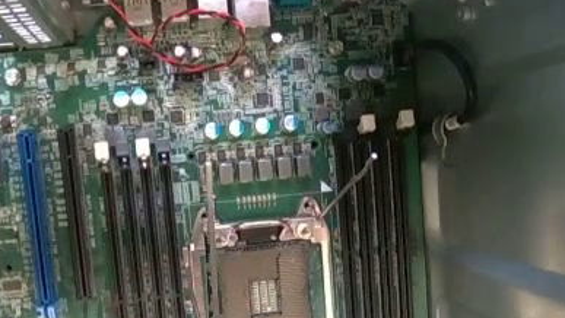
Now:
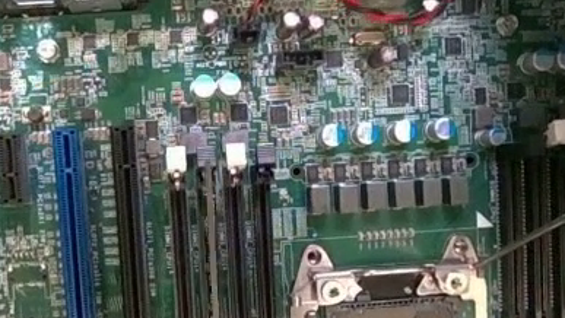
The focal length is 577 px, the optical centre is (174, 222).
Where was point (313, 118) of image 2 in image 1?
[200, 118]
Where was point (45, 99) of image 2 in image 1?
[12, 111]
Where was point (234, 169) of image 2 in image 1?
[143, 156]
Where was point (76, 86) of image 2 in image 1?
[33, 101]
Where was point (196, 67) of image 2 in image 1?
[116, 85]
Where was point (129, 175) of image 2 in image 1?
[71, 163]
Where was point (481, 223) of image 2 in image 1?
[323, 188]
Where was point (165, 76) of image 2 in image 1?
[95, 92]
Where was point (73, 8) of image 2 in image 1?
[28, 46]
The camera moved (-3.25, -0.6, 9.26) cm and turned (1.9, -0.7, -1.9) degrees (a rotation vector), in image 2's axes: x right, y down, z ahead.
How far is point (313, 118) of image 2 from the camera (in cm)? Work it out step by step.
Same point in image 1: (200, 118)
Lens distortion: small
With the camera's turn undone = (200, 118) rotated by (-1.9, 0.7, 1.9) degrees = (210, 139)
Shift in x = 210 - 313 = -103 px
Pixels from centre = 210 - 174 = 36 px
Depth = (focal length × move right - pixels from centre × move ahead) / shift = (577 × (-3.25) - 36 × 9.26) / (-103) = (-1875.25 - 333.36) / (-103) = -2208.61 / (-103) = 21.4 cm
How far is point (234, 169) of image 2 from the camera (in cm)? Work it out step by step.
Same point in image 1: (143, 156)
Lens distortion: small
With the camera's turn undone = (143, 156) rotated by (-1.9, 0.7, 1.9) degrees = (152, 174)
Shift in x = 152 - 234 = -82 px
Pixels from centre = 152 - 174 = -22 px
Depth = (focal length × move right - pixels from centre × move ahead) / shift = (577 × (-3.25) - (-22) × 9.26) / (-82) = (-1875.25 - (-203.72)) / (-82) = -1671.53 / (-82) = 20.4 cm
